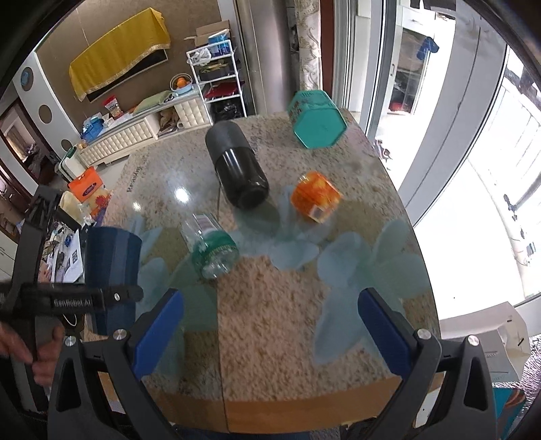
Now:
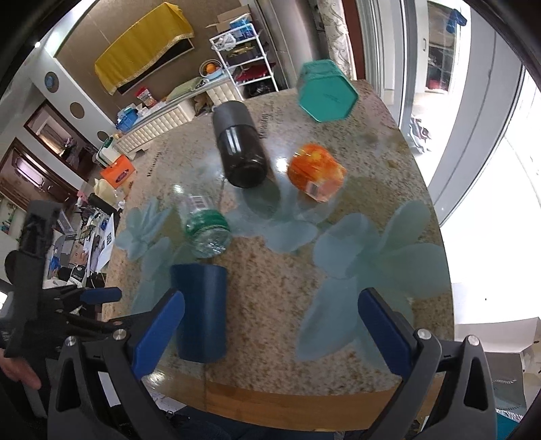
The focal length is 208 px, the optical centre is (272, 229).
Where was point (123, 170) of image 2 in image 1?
[90, 183]
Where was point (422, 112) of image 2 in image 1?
[382, 133]
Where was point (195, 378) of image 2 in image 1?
[211, 400]
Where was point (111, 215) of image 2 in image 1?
[75, 231]
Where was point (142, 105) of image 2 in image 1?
[109, 115]
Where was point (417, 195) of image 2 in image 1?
[397, 215]
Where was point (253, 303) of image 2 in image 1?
[266, 319]
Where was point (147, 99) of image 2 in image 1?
[114, 109]
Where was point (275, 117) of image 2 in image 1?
[265, 140]
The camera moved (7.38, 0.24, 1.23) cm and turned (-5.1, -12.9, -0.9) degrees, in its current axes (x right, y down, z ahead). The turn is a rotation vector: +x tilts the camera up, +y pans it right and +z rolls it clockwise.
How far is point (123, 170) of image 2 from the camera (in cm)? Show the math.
Match in image 1: (90, 183)
Lens distortion: too large to triangulate
Estimated depth ~ 85.0 cm
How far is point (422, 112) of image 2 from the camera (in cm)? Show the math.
Match in image 1: (382, 133)
Lens distortion: too large to triangulate
Estimated depth ~ 111.2 cm
